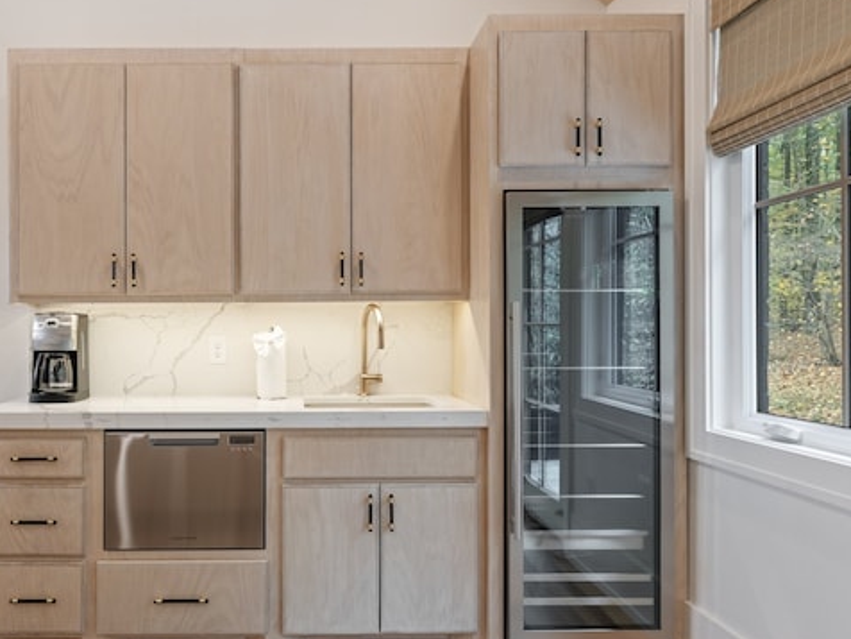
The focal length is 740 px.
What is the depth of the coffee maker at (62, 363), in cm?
301.4
